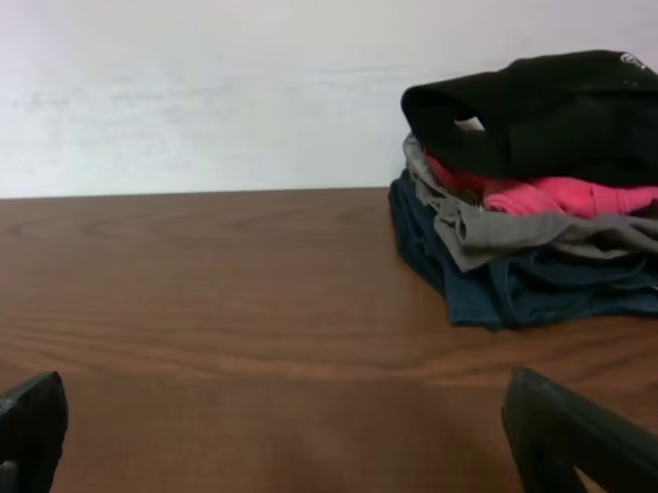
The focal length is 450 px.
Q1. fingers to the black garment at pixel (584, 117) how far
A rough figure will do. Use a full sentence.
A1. Distance from the claw tips to the black garment at pixel (584, 117) is estimated at 35 centimetres.

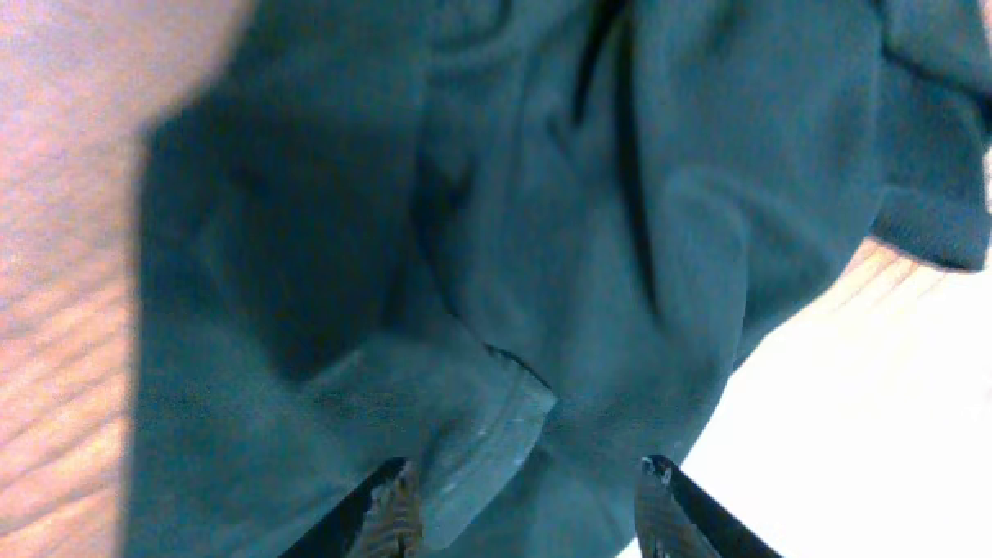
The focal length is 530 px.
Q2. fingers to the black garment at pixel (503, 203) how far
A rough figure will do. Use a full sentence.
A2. Distance from the claw tips to the black garment at pixel (503, 203) is estimated at 15 centimetres.

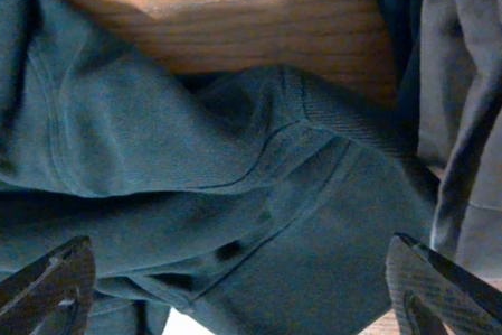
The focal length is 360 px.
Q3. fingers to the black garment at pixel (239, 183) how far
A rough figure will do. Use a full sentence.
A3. Distance from the claw tips to the black garment at pixel (239, 183) is estimated at 8 centimetres.

